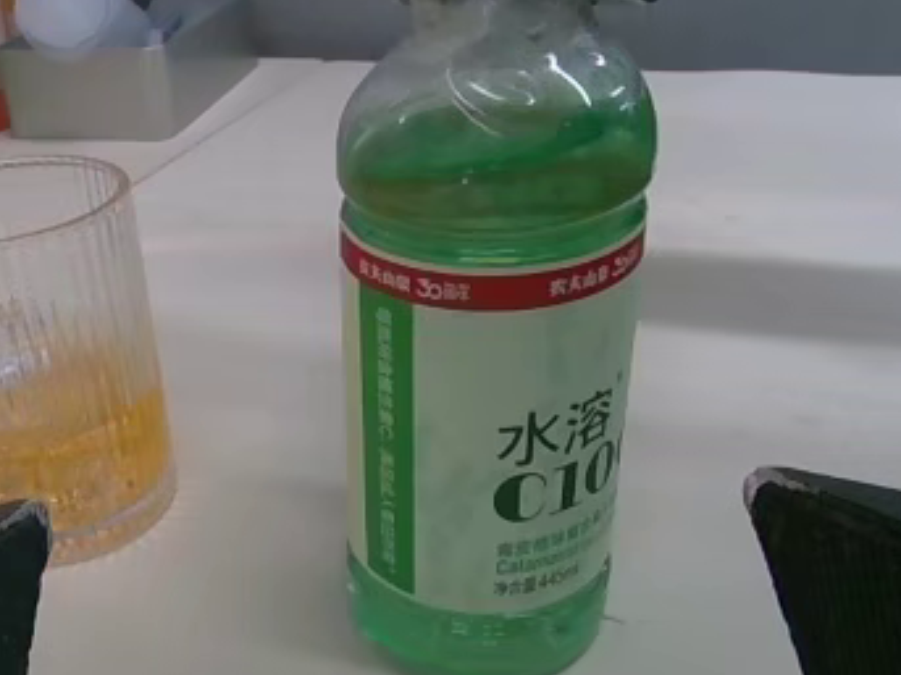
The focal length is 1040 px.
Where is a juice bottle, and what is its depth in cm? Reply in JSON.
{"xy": [500, 137], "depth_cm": 17.8}
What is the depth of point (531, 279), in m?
0.186
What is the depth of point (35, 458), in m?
0.267
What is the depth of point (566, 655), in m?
0.231
